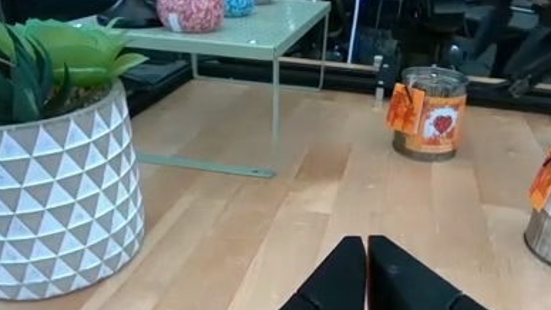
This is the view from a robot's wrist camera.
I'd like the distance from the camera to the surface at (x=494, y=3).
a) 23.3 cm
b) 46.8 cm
b
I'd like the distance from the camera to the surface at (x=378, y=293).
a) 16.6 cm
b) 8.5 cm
b
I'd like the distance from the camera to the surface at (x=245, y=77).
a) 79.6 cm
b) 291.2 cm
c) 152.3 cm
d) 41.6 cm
a
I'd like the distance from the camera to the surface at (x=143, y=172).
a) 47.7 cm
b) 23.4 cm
a
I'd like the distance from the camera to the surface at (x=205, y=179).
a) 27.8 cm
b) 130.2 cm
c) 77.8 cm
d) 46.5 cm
d
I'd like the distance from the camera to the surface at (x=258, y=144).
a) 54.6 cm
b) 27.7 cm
a
